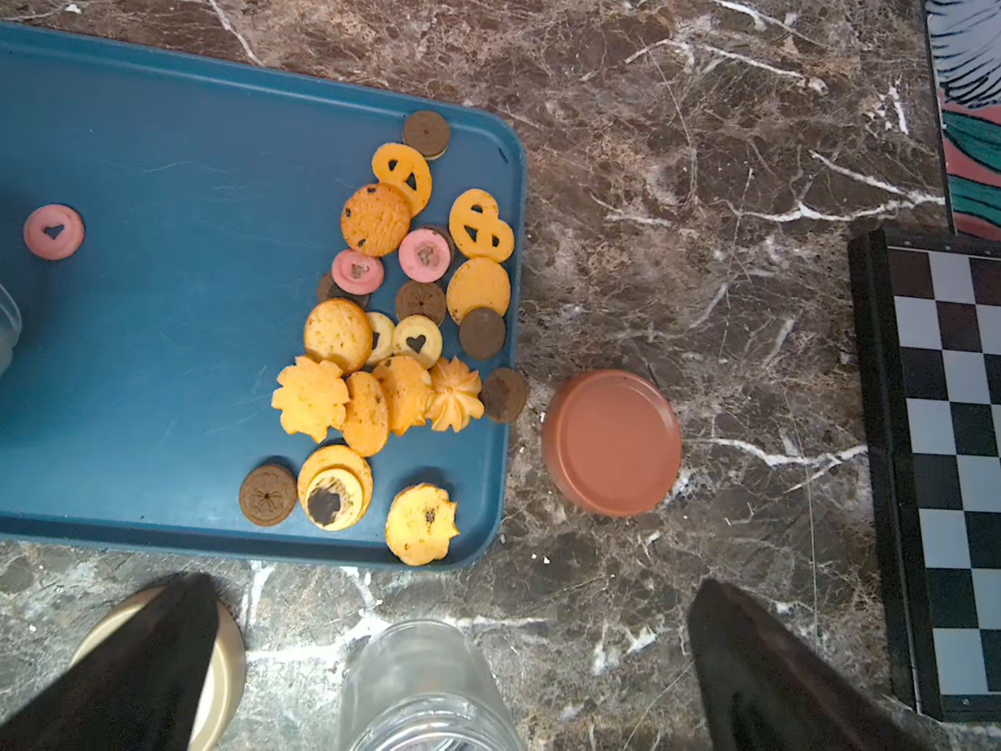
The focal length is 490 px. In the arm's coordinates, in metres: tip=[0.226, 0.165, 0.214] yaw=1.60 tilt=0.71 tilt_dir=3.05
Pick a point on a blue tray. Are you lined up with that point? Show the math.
Blue tray: at (205, 160)
Where the gripper would land, going straight down: (419, 505)
Error right in the image ≈ -0.138 m
Error up in the image ≈ 0.190 m
Image right, in the arm's axes = (cos(yaw), sin(yaw)) = (cos(1.60), sin(1.60)) = (-0.029, 1.000)
Image up, in the arm's axes = (-sin(yaw), cos(yaw)) = (-1.000, -0.029)
Move = error right × image right + error up × image up = -0.138 × (-0.029, 1.000) + 0.190 × (-1.000, -0.029) = (-0.186, -0.144) m
Target = tip + move = (0.226, 0.165) + (-0.186, -0.144) = (0.040, 0.021) m
Distance to move = √((-0.186)² + (-0.144)²) = 0.235 m
Lined up (within 0.02 m)? 0.235 ≥ 0.02, so no
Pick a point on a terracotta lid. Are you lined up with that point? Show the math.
Terracotta lid: at (611, 435)
Where the gripper would land, going straight down: (419, 505)
Error right in the image ≈ 0.114 m
Error up in the image ≈ 0.037 m
Image right, in the arm's axes = (cos(yaw), sin(yaw)) = (cos(1.60), sin(1.60)) = (-0.029, 1.000)
Image up, in the arm's axes = (-sin(yaw), cos(yaw)) = (-1.000, -0.029)
Move = error right × image right + error up × image up = 0.114 × (-0.029, 1.000) + 0.037 × (-1.000, -0.029) = (-0.040, 0.113) m
Target = tip + move = (0.226, 0.165) + (-0.040, 0.113) = (0.186, 0.278) m
Distance to move = √((-0.040)² + 0.113²) = 0.120 m
Lined up (within 0.02 m)? 0.120 ≥ 0.02, so no
